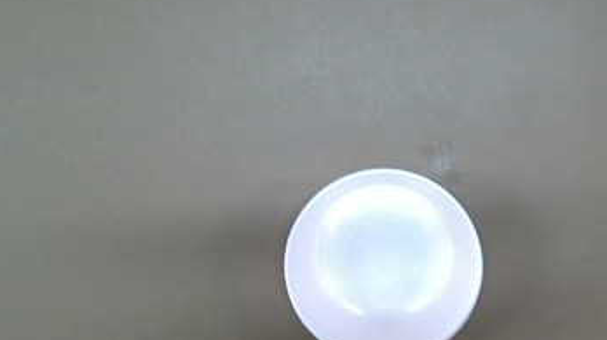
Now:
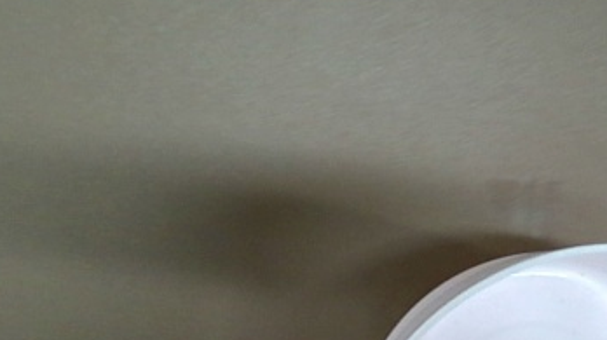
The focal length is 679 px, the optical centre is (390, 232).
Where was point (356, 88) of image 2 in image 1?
[348, 110]
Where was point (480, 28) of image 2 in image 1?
[396, 71]
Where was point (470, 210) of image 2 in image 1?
[412, 152]
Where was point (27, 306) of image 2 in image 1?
[227, 238]
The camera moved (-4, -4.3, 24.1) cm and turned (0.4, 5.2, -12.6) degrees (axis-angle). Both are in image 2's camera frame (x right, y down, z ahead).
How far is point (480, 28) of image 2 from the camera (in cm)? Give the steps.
Match in image 1: (396, 71)
Lens distortion: small
Without the rotation = (396, 71) rotated by (-0.4, -5.2, 12.6) degrees = (369, 74)
Disparity in x = 369 - 480 = -111 px
Pixels from centre = 369 - 390 = -21 px
Depth = (focal length * move right - pixels from centre * move ahead) / disparity = (679 * (-4) - (-21) * 24.1) / (-111) = (-2716 - (-506.1)) / (-111) = -2209.9 / (-111) = 19.9 cm
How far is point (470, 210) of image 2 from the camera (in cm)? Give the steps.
Match in image 1: (412, 152)
Lens distortion: small
Without the rotation = (412, 152) rotated by (-0.4, -5.2, 12.6) degrees = (367, 157)
Disparity in x = 367 - 470 = -103 px
Pixels from centre = 367 - 390 = -23 px
Depth = (focal length * move right - pixels from centre * move ahead) / disparity = (679 * (-4) - (-23) * 24.1) / (-103) = (-2716 - (-554.3)) / (-103) = -2161.7 / (-103) = 21.0 cm
